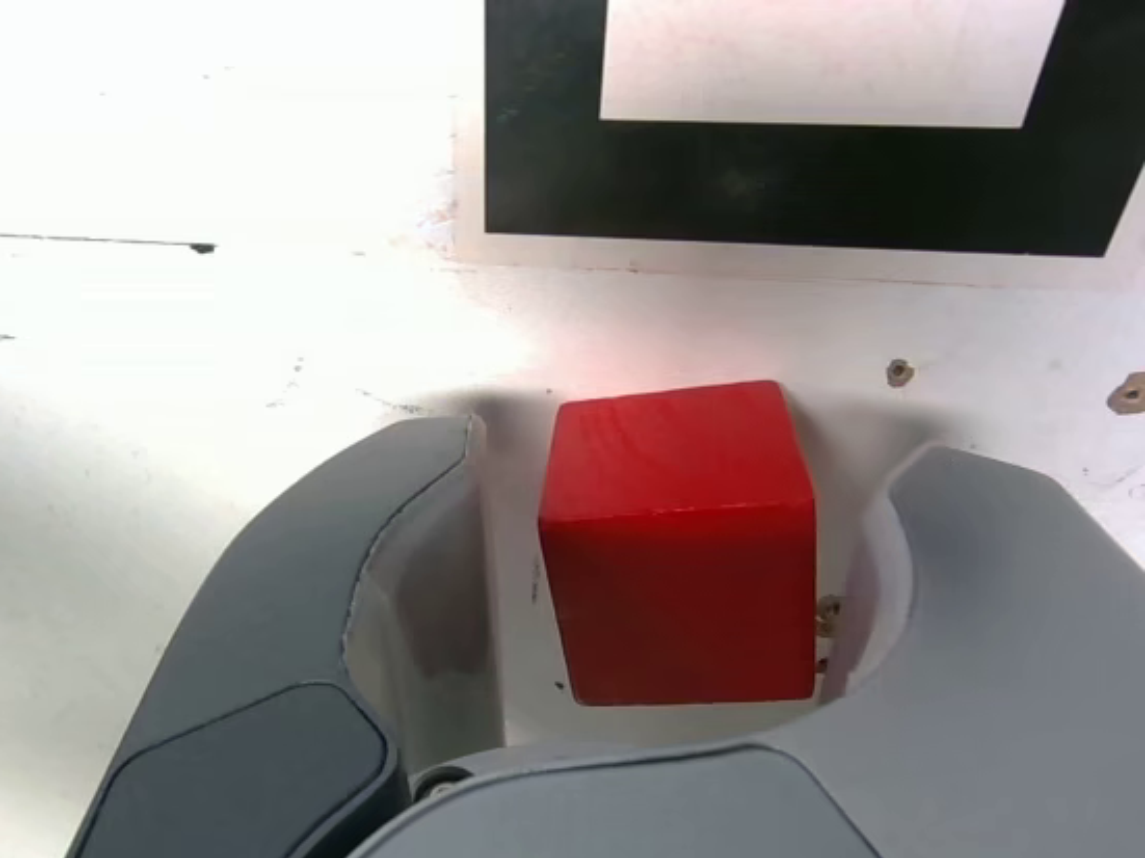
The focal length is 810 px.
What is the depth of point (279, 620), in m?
0.084
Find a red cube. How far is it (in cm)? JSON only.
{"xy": [676, 507], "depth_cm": 11.4}
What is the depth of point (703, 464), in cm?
12.2
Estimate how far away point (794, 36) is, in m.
0.115
